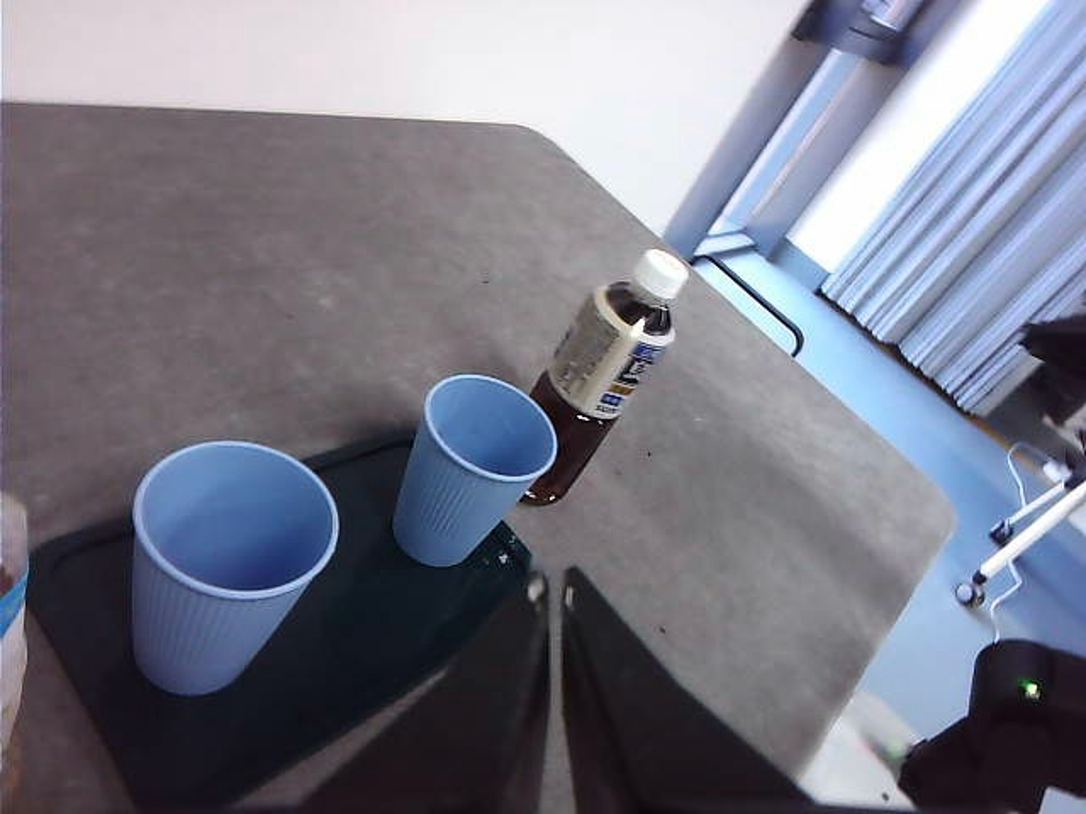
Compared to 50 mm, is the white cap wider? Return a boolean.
False
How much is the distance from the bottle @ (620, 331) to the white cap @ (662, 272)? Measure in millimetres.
46 mm.
